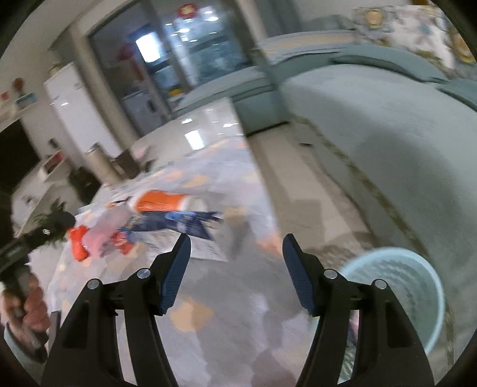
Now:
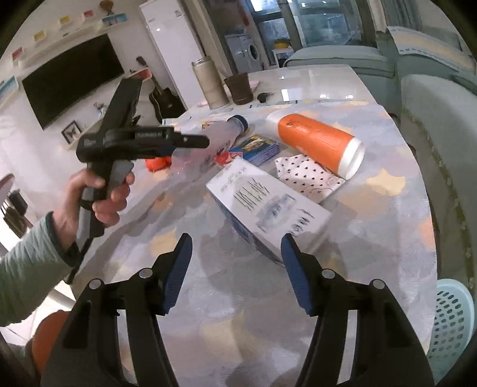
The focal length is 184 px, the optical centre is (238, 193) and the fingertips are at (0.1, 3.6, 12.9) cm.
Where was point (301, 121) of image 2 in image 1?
[147, 199]
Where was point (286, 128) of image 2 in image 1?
[138, 209]
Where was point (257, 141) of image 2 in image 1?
[136, 218]
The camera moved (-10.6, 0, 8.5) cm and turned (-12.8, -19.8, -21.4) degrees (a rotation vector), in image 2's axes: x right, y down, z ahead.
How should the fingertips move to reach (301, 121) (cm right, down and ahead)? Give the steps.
In image 1: (147, 199)
Lens distortion: too large to triangulate
Depth ≈ 20.4 cm
Right of the camera ≈ 7.7 cm
Down from the camera ≈ -8.9 cm
Offset = (right, down, depth) - fingertips = (7.7, -8.9, 20.4) - (0.1, 3.6, 12.9) = (7.6, -12.5, 7.5) cm
Is that point where the fingertips would close? no
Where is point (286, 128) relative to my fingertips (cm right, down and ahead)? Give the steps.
In image 1: (138, 209)
Lens distortion: too large to triangulate
Depth ≈ 20.7 cm
Right of the camera ≈ 5.7 cm
Down from the camera ≈ -7.8 cm
Offset = (right, down, depth) - fingertips = (5.7, -7.8, 20.7) - (0.1, 3.6, 12.9) = (5.6, -11.4, 7.8) cm
Is that point where the fingertips would close? no
